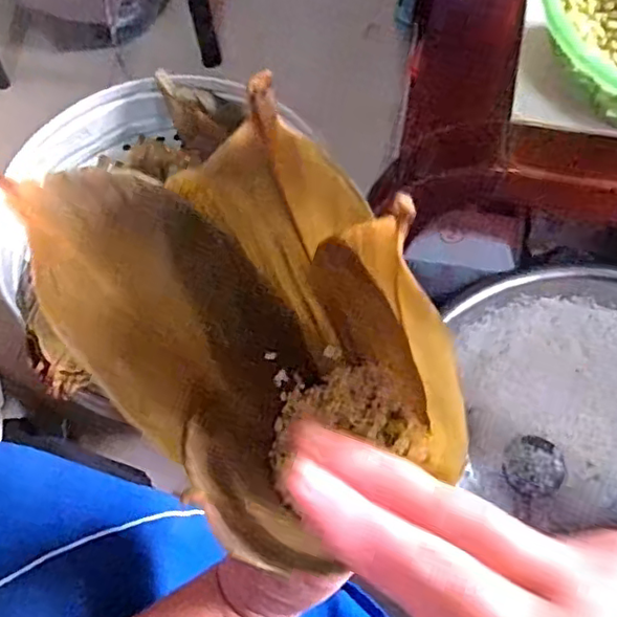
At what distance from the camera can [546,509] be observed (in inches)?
30.02

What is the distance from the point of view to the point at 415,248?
0.805 meters

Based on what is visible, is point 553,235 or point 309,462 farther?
point 553,235

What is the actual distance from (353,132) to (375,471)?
50.72 inches

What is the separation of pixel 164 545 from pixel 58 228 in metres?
0.333

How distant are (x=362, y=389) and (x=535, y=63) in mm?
366

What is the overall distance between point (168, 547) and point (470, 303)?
1.380 feet

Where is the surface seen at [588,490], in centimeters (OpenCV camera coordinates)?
(32.3, 21.4, 77.0)

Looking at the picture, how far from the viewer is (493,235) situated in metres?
0.798

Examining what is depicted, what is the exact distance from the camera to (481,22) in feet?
2.008

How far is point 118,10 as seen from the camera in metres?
1.072

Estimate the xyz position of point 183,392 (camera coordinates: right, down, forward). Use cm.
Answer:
(-4.1, 2.7, 20.2)

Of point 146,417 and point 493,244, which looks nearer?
point 146,417

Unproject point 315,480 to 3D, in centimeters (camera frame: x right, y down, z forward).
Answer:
(0.1, 4.8, 17.8)

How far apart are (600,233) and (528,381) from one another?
0.719 feet

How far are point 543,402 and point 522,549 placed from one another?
63.1 centimetres

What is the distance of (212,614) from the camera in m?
0.323

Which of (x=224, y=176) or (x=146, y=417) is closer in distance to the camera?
(x=224, y=176)

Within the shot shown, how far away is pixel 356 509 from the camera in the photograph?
17.3 cm

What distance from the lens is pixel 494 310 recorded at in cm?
75.8

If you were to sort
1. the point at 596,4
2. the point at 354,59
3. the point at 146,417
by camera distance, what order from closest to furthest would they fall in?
the point at 146,417 → the point at 596,4 → the point at 354,59

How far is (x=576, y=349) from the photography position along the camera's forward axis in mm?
751

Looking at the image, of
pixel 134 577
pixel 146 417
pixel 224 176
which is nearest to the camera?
pixel 224 176
